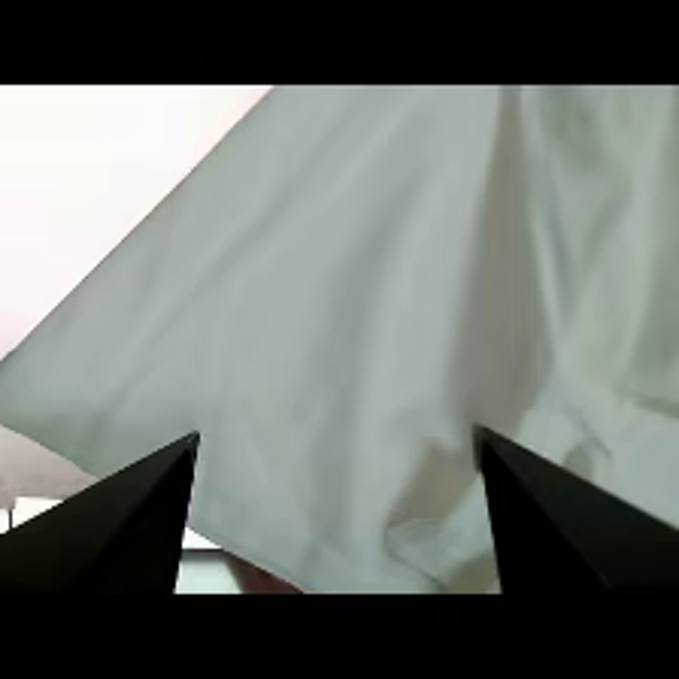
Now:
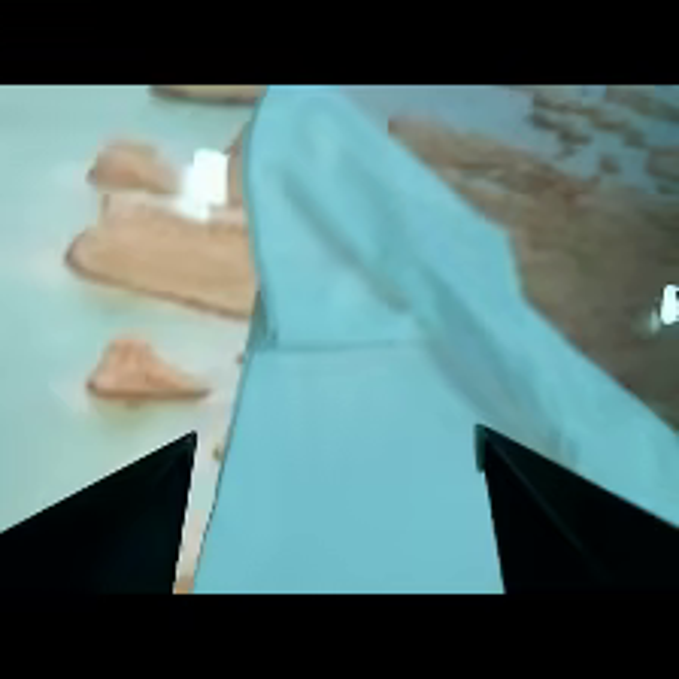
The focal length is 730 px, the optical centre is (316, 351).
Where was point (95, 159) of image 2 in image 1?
out of view
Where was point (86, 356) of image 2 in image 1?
out of view
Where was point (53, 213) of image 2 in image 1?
out of view
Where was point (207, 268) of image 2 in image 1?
out of view
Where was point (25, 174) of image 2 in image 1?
out of view
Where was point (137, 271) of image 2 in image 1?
out of view
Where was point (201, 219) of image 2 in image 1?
out of view
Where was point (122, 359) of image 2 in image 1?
out of view
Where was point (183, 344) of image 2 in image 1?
out of view
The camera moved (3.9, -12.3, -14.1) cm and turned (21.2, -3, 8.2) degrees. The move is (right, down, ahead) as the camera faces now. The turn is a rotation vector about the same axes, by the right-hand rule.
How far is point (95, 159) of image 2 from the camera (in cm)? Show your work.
Same point in image 1: out of view, so can't triangulate
Depth by eye: about 33.8 cm
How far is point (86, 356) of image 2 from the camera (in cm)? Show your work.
Same point in image 1: out of view, so can't triangulate
Depth by eye: about 33.2 cm
